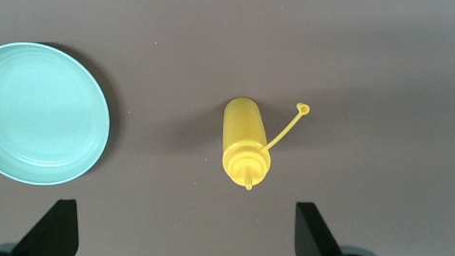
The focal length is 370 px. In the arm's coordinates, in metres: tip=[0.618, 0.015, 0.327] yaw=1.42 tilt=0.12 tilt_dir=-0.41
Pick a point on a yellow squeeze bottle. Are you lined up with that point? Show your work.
Yellow squeeze bottle: at (246, 160)
Spot straight below the gripper: (210, 62)
Error right in the image ≈ 0.037 m
Error up in the image ≈ -0.065 m
Image right, in the arm's axes = (cos(yaw), sin(yaw)) = (cos(1.42), sin(1.42)) = (0.150, 0.989)
Image up, in the arm's axes = (-sin(yaw), cos(yaw)) = (-0.989, 0.150)
Move = error right × image right + error up × image up = 0.037 × (0.150, 0.989) + (-0.065) × (-0.989, 0.150) = (0.070, 0.027) m
Goal = tip + move = (0.618, 0.015) + (0.070, 0.027) = (0.688, 0.042) m
Distance to move = √(0.070² + 0.027²) = 0.075 m
Lined up (within 0.02 m)? 0.075 ≥ 0.02, so no
